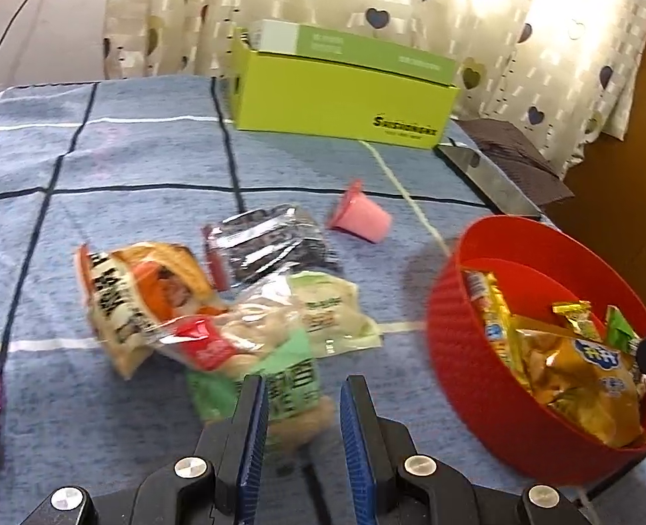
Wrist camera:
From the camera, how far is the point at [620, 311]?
30.2 centimeters
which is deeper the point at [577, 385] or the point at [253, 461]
The point at [577, 385]
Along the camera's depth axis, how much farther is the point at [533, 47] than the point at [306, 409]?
63.1 centimeters
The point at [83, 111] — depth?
40.6 centimeters
